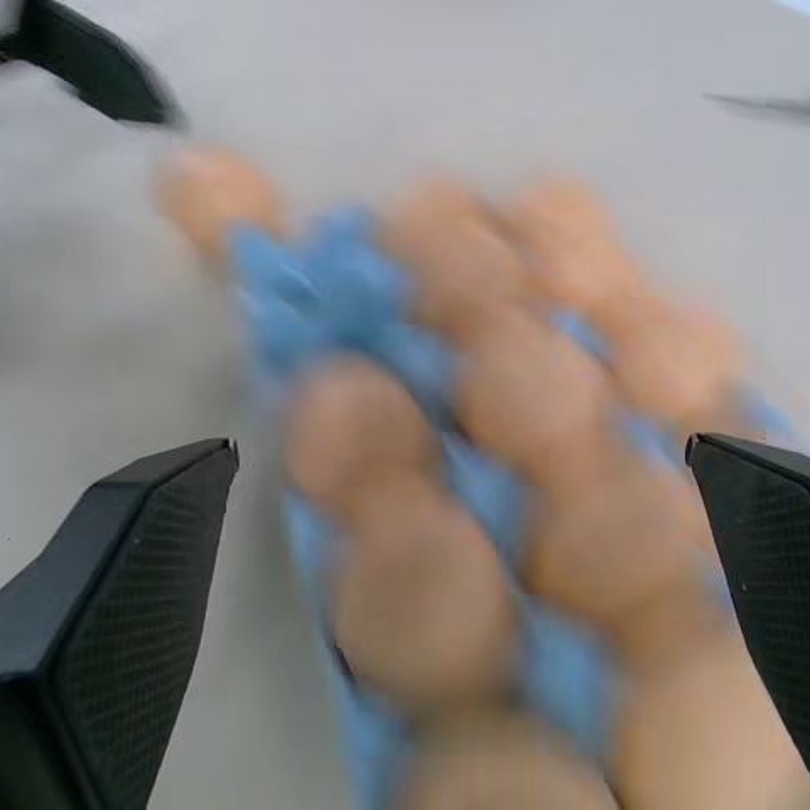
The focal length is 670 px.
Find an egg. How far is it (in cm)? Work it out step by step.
Position in the image: (358, 421)
Opposite edges: (286, 462), (410, 396)
Size in pixels = √((410 − 286)² + (462 − 396)²) = 140 px
True size ≈ 3.7 cm
Distance from the camera = focal length × true size / size in pixels = 670 × 3.7 / 140 = 17.7 cm
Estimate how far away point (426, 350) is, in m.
0.202
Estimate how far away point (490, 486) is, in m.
0.170
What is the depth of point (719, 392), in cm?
19.9
